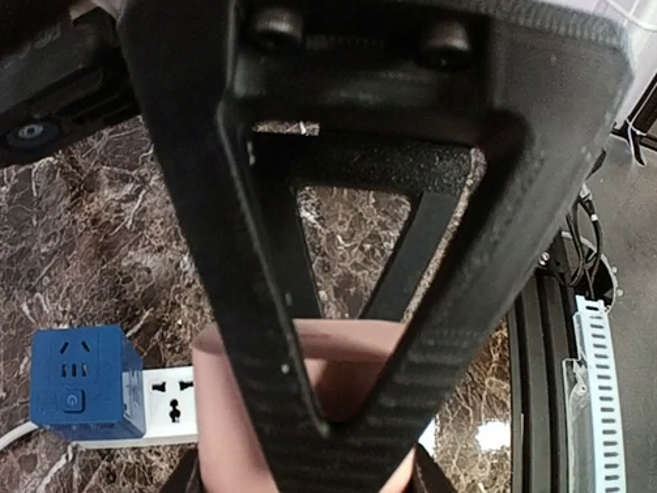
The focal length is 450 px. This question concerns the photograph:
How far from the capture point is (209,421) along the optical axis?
0.072 m

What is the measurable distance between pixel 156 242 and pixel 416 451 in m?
0.344

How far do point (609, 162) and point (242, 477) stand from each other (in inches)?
26.45

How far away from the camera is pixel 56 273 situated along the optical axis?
13.63 inches

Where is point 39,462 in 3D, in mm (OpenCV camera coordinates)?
(-210, 163, 257)

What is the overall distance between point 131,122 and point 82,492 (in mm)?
387

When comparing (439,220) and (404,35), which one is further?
(439,220)

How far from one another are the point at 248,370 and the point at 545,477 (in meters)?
0.360

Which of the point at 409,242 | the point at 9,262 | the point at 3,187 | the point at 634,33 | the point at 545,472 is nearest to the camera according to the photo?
the point at 409,242

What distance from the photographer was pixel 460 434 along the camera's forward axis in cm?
32.6

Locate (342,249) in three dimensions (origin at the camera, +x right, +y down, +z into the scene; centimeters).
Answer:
(1.3, 0.2, 40.9)

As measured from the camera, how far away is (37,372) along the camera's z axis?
0.215 meters

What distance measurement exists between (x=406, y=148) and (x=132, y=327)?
29.4cm

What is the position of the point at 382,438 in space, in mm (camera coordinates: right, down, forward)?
(8, 28, 62)

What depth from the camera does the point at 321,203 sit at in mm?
436

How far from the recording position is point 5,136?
0.094 m

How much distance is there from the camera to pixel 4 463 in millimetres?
248

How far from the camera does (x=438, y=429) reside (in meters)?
0.327

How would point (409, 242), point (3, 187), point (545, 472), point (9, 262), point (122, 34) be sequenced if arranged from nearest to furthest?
point (122, 34)
point (409, 242)
point (545, 472)
point (9, 262)
point (3, 187)

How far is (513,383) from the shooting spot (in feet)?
1.170

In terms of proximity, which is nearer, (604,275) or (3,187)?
(3,187)

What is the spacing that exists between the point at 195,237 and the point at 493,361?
365 mm

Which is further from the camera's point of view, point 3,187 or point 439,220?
point 3,187
